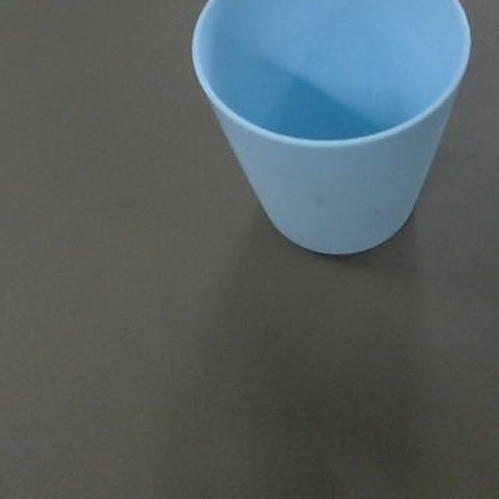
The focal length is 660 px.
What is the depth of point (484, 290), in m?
0.244
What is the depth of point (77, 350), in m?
0.261
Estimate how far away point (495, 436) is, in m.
0.225
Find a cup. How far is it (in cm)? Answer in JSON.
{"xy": [330, 49], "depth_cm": 22.9}
